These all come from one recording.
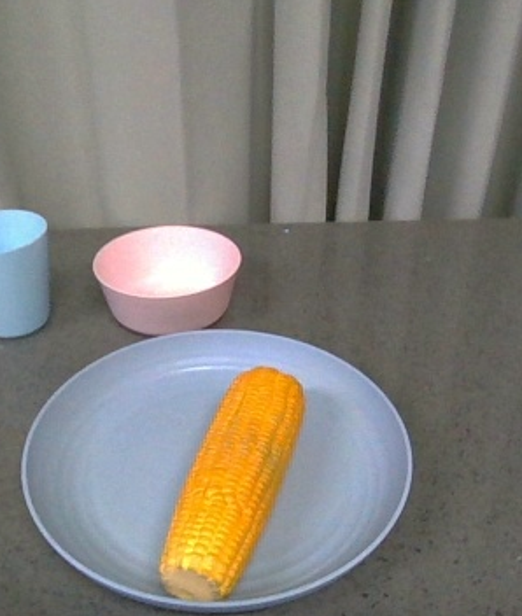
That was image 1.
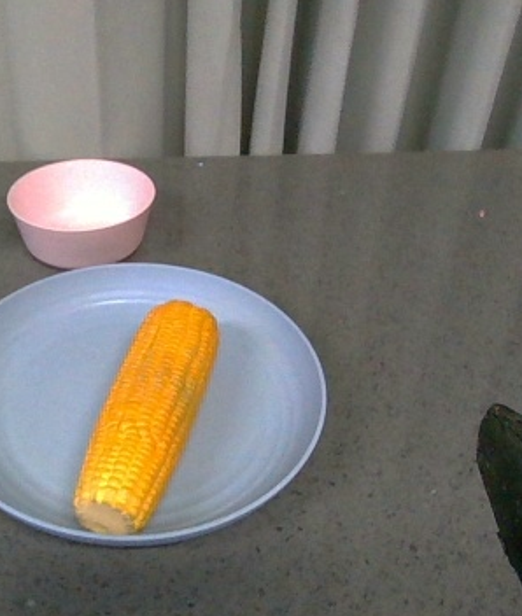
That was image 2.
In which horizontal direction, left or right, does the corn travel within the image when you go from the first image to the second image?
left
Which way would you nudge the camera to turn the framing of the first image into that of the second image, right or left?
right
